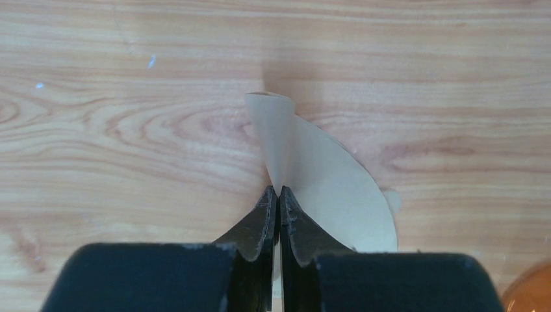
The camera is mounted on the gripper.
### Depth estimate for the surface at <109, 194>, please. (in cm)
17.2 cm.

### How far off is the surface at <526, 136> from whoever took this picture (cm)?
15.0 cm.

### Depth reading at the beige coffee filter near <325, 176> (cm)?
16.2 cm.

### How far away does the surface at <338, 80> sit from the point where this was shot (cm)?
14.4 cm.

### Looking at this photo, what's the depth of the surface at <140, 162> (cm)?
16.4 cm.

